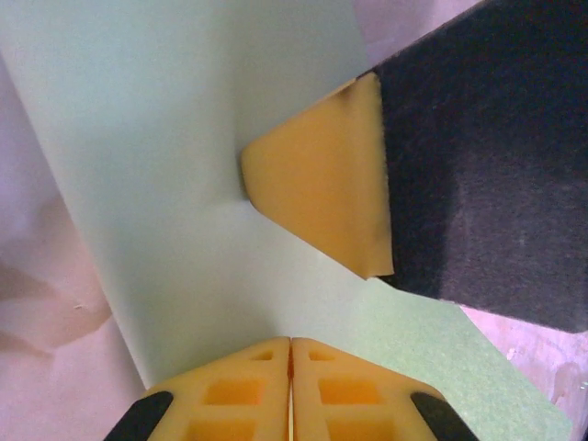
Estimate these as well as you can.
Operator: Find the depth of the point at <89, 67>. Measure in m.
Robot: 0.065 meters
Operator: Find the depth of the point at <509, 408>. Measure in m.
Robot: 0.194 meters
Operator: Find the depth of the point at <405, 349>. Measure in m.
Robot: 0.130 meters
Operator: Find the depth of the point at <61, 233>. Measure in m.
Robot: 0.064 meters
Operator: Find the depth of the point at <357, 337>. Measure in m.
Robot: 0.113 meters
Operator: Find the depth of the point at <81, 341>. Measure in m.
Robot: 0.067 meters
